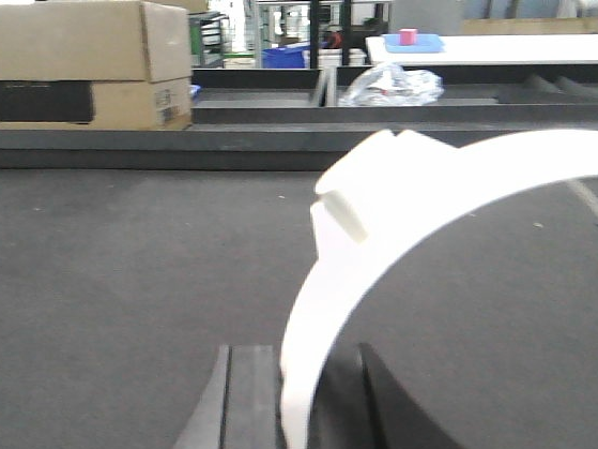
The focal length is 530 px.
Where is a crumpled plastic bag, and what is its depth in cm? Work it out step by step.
Pixel: (389, 83)
Opposite edges: (349, 84), (440, 82)
Apparent span = √((440 − 349)² + (84 − 82)²) = 91 px
Physical span ≈ 28.2 cm
Distance from the camera = focal length × physical span ÷ apparent span = 530 × 28.2 ÷ 91 = 164.2 cm
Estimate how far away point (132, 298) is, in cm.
66.1
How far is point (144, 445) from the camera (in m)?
0.47
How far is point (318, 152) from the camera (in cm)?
97.6
